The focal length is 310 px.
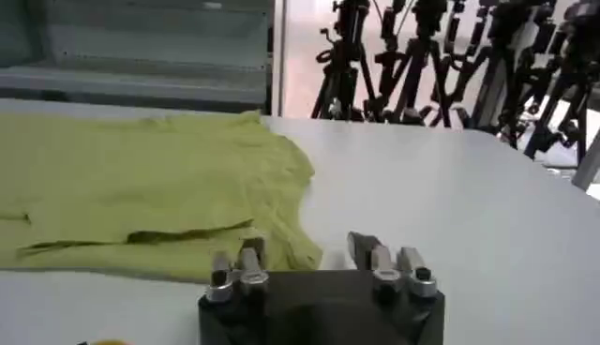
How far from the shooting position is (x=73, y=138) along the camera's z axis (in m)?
0.397

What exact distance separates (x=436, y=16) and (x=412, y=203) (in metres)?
0.948

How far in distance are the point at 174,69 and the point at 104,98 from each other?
1.197 ft

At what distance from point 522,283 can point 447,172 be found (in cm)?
18.2

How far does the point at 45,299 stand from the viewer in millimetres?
181

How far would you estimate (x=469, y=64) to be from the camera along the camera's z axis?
3.835ft

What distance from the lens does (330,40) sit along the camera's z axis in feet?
3.529

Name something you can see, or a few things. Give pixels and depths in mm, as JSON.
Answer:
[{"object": "shirt", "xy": [141, 193], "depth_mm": 286}]

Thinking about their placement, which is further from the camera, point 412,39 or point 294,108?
point 294,108

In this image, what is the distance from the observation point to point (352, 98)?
0.984 meters

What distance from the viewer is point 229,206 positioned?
10.88 inches

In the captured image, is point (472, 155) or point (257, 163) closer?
point (257, 163)

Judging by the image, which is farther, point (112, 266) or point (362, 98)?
point (362, 98)

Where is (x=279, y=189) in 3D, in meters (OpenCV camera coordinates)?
(-0.024, 0.011, 0.309)

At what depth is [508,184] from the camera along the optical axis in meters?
0.364

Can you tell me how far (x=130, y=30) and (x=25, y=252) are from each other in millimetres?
1260

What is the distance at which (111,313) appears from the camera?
17.6 centimetres

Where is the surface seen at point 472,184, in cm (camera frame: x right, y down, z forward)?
(19.5, 0.7, 35.7)
